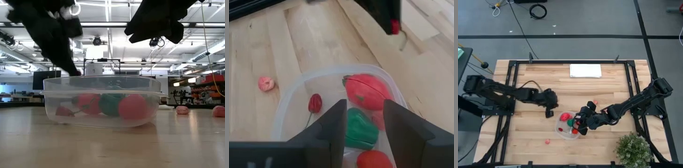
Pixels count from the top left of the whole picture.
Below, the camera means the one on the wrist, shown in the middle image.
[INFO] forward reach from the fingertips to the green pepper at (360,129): 6.6cm.
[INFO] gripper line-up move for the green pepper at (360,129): 0.0cm left / 7.2cm down.
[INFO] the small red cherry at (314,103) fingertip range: 15.9cm.
